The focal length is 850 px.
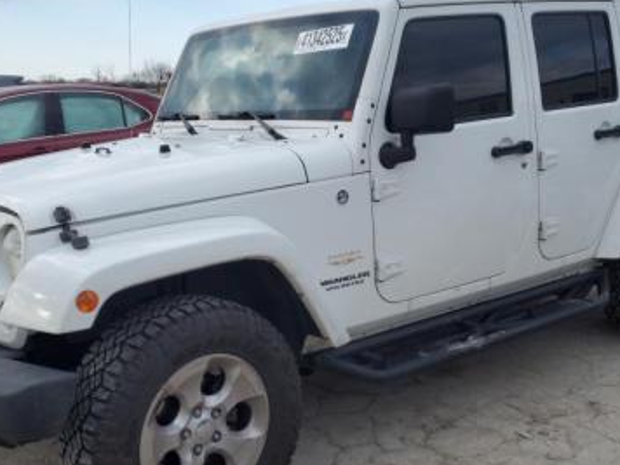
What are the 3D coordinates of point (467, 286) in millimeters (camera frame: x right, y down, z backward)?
(713, 245, -3858)

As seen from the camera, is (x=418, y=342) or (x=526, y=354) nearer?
(x=418, y=342)

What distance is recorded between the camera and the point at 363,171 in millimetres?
3380

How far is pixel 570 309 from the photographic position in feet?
14.3

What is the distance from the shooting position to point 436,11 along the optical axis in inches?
147

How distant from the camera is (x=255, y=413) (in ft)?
9.87

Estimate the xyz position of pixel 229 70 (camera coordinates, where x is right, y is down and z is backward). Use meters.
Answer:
(-0.39, -0.77, -4.10)

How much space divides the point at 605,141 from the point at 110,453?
3.06 m

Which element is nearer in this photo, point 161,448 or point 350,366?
point 161,448

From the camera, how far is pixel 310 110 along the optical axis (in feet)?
11.8

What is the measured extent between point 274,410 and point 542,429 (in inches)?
58.1

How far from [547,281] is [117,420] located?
2.57 metres

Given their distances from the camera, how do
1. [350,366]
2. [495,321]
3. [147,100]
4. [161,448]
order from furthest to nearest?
[147,100]
[495,321]
[350,366]
[161,448]

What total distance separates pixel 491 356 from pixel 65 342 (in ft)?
8.74

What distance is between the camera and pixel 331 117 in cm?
349

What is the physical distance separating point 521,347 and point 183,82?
245 centimetres

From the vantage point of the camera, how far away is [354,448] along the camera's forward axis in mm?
3724

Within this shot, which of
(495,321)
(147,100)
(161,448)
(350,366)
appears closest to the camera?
(161,448)

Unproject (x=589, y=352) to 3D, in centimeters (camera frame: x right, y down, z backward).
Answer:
(158, 68, -483)

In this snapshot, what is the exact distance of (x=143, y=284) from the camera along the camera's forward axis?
2.93 m

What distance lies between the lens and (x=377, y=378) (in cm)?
341

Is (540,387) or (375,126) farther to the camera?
(540,387)

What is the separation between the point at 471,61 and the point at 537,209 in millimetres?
796
